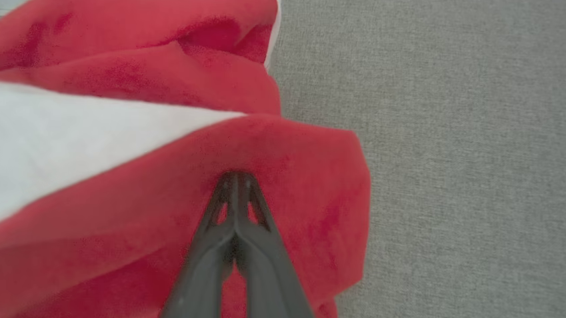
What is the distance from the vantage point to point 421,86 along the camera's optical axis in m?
0.180

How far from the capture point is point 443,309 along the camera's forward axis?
146mm

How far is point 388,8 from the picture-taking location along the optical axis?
20.0 cm

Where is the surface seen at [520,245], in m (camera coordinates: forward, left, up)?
(0.155, -0.100, -0.037)

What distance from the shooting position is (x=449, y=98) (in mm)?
178

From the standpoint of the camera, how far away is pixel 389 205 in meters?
0.160

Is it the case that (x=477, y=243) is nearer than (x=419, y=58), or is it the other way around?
(x=477, y=243)

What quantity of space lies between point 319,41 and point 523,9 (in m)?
0.116

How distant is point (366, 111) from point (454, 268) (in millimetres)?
81

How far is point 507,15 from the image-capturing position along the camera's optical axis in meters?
0.198

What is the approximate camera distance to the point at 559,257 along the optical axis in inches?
6.04

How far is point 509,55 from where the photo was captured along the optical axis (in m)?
0.188

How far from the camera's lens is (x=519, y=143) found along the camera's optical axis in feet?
0.556

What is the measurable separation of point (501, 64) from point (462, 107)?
3.6cm

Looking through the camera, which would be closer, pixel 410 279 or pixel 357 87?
pixel 410 279

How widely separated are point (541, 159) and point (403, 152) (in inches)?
2.41

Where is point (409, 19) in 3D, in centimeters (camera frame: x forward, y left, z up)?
(19.7, -7.1, 8.0)

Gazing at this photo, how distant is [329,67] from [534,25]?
0.378 feet

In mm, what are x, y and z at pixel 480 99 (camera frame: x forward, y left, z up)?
(178, -97, 30)

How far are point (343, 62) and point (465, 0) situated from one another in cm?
8.3
